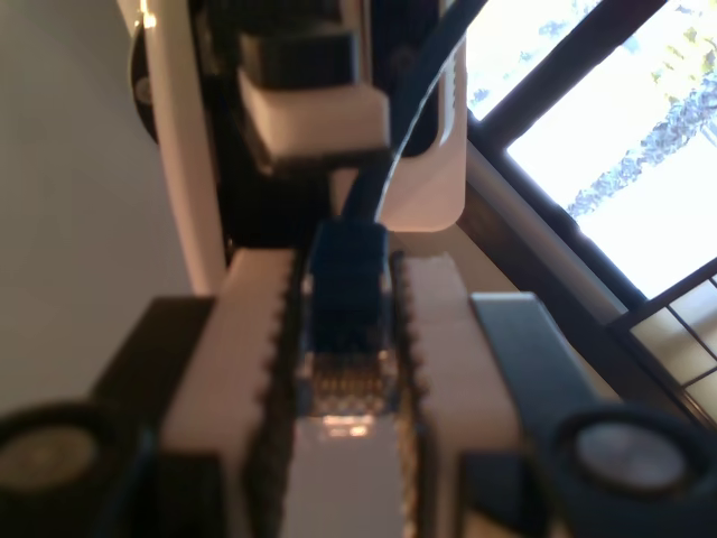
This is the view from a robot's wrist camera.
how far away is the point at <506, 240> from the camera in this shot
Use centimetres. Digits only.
211.9
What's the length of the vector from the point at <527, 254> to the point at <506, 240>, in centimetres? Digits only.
7.6
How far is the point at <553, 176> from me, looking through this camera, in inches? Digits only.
94.0
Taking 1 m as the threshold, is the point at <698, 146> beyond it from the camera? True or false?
True
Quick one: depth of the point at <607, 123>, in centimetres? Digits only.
244.0
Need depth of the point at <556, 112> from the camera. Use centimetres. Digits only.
231.6
